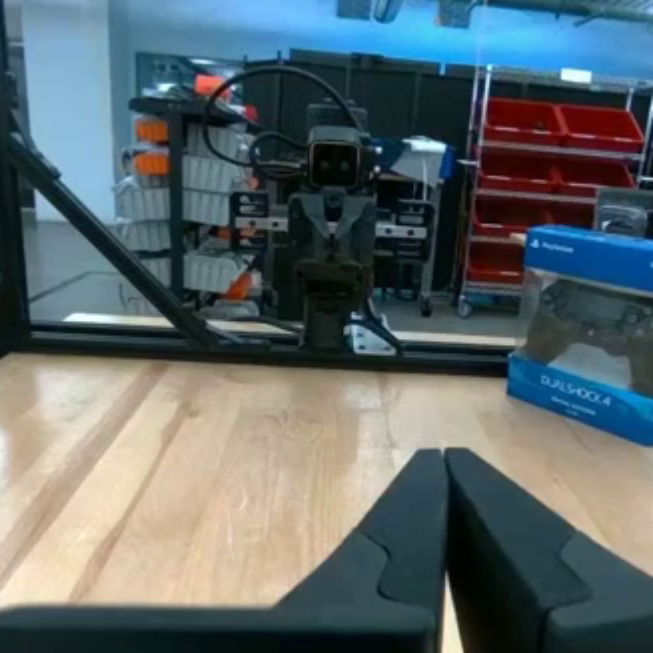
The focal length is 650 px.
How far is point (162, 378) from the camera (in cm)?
66.9
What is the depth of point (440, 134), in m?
3.526
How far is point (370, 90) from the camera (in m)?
3.479
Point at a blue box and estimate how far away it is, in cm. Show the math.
Location: (616, 302)
Opposite edges: (593, 424), (623, 239)
Apparent span = √((623 − 593)² + (424 − 239)²) = 187 px
Real span ≈ 17.6 cm
Depth = focal length × real span / apparent span = 650 × 17.6 / 187 = 61.2 cm
